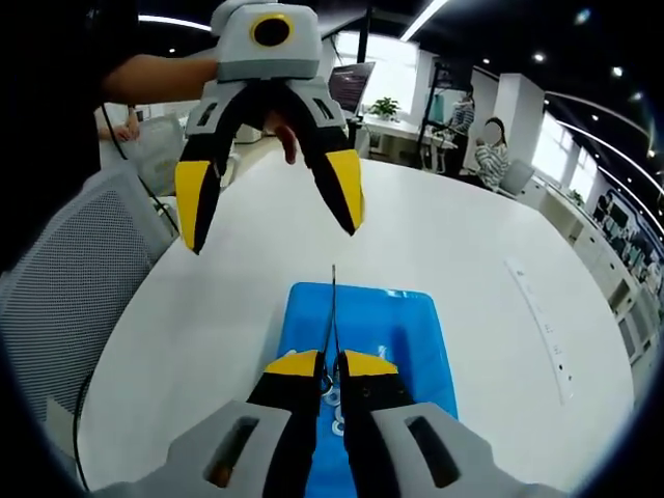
i need the depth for the container at pixel [410, 332]
19.1 cm.
Please determine how far apart point [282, 195] and point [393, 111] are.
295.0 cm.
how far away is point [485, 113] from the camera in this shot
273.5 cm.
How much greater is the camera distance to point [344, 99] than to point [460, 389]?
55.1 cm.
What is the distance between the container at pixel [410, 332] and point [485, 113], measured point to point?
462.9 cm.
For this photo, is point [470, 393] or point [393, 111] closer to the camera?
Point [470, 393].
Tell me how far into the scene point [497, 222] sits, measured from the camera.
45.6 cm.
